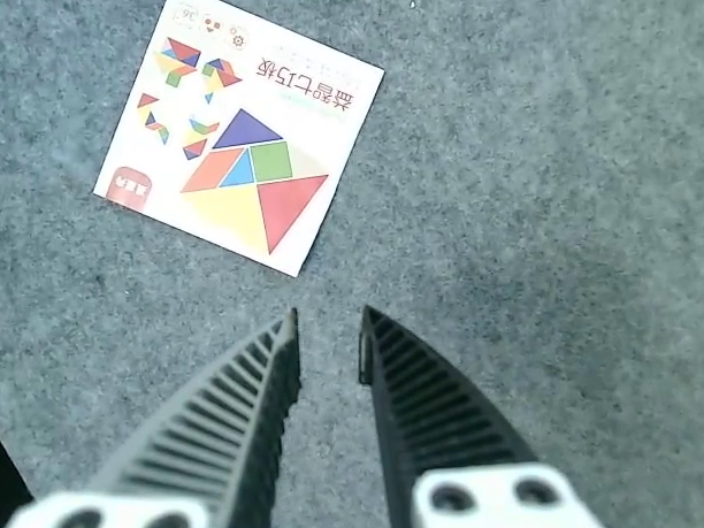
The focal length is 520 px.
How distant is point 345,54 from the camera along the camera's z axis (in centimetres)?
22.2

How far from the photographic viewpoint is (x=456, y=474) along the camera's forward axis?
3.00 inches

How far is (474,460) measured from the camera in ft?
0.274

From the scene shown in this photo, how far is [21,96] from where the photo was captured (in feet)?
0.733

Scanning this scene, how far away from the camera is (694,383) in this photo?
22.7 centimetres

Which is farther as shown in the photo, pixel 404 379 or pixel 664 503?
pixel 664 503

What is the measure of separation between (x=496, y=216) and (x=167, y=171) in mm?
144

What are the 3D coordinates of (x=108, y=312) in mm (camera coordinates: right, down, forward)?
(-108, 21, 231)

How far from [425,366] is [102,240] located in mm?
177

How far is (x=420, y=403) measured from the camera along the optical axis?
3.80 inches

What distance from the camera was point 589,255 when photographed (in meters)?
0.224

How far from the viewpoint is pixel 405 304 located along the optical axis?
8.96 inches

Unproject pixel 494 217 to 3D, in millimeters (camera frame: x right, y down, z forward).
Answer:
(61, -20, 224)

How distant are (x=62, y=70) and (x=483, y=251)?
0.196 metres

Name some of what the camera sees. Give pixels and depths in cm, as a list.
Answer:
- printed card (239, 151): 22.6 cm

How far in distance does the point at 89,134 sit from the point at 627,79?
228 mm

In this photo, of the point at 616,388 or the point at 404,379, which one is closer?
the point at 404,379
